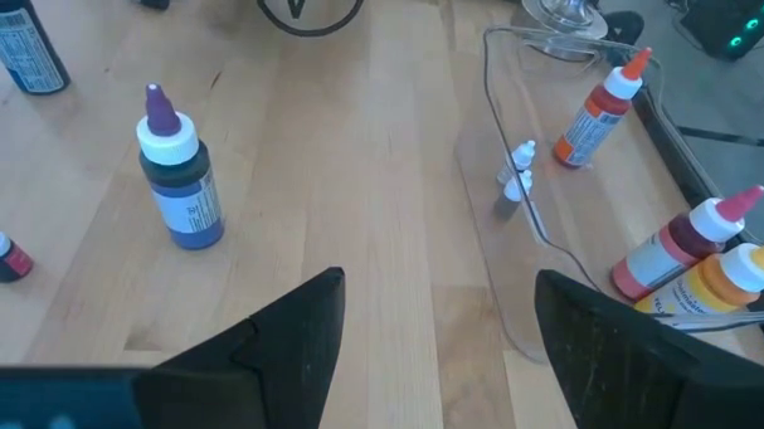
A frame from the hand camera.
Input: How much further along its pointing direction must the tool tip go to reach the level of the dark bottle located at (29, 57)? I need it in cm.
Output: About 22.3cm, forward only.
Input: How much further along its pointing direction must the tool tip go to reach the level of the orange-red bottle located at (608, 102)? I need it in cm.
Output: About 25.1cm, forward only.
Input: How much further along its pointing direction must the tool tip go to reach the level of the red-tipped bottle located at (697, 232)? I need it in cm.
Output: About 15.1cm, forward only.
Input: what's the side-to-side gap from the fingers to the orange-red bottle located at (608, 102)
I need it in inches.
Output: Probably 6.2in to the right.
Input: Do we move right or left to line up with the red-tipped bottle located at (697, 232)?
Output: Pretty sure it's right.
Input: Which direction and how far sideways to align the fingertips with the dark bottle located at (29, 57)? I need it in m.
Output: Just about 0.282m to the left.
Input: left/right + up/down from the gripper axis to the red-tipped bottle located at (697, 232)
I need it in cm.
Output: Move 18.3cm to the right and 4.1cm down.
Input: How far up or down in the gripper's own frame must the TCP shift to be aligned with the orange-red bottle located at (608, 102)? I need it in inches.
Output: You'd move 1.3in up.
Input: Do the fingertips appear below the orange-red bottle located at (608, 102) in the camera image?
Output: Yes.
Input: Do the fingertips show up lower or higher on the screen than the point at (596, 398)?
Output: The fingertips are higher in the picture.
